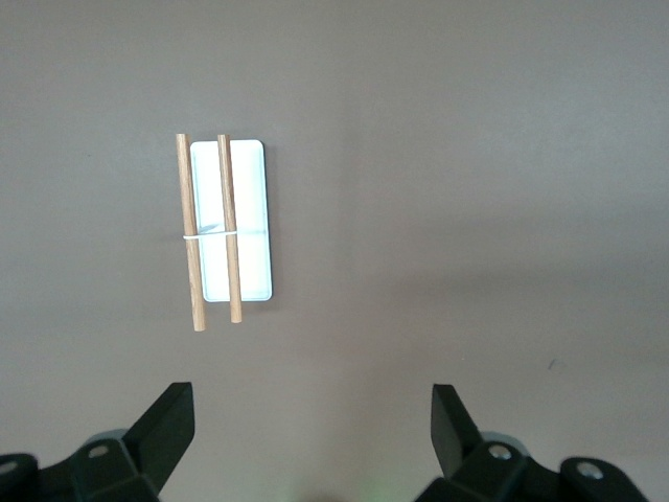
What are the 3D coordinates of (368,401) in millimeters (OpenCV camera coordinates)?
(50, 235, 654)

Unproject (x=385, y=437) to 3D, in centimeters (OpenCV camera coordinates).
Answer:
(7.8, 30.0, 66.4)

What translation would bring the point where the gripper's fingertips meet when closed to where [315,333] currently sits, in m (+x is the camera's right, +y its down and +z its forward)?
(-0.025, 0.059, 0.472)

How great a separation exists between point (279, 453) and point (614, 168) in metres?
0.69

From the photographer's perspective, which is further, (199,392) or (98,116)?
(199,392)

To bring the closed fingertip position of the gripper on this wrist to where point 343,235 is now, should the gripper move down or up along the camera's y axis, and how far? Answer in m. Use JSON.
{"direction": "up", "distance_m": 0.092}

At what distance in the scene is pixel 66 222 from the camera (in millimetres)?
611

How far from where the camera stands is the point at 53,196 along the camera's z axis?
1.984 ft

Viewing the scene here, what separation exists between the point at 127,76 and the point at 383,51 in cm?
36.9

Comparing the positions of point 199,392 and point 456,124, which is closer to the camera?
point 456,124

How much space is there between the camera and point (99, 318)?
63.4 centimetres

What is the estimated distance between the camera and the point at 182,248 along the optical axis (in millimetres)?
618

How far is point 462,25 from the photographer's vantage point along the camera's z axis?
56.7 centimetres

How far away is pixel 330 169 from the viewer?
0.60 meters

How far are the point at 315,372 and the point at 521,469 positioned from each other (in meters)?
0.56

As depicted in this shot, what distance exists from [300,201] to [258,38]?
23.7 centimetres

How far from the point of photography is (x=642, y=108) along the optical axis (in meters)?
0.58

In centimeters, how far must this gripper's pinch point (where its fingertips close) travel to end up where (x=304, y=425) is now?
54.3

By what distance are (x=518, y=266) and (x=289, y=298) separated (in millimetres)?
357

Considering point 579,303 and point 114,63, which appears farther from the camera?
point 579,303

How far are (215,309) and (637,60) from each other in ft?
2.35

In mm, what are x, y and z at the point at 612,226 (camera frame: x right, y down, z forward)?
(416, -44, 610)

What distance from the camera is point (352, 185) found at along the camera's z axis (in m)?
0.60

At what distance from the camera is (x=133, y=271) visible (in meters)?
0.62

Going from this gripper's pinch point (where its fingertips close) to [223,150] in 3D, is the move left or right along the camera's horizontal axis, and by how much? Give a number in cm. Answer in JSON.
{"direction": "left", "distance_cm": 12.9}
